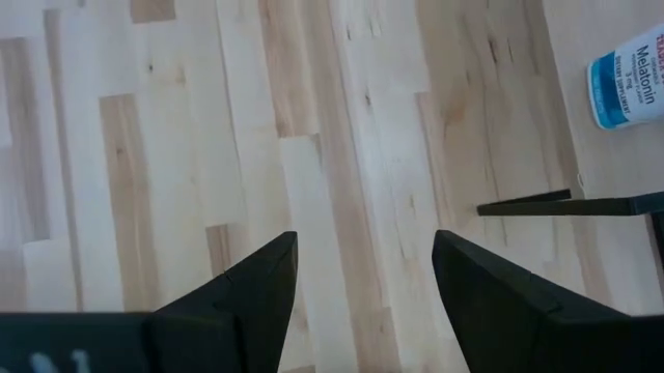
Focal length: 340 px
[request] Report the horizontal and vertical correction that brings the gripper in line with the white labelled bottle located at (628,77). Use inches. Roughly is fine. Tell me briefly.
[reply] 6 inches right and 2 inches up, then it's aligned.
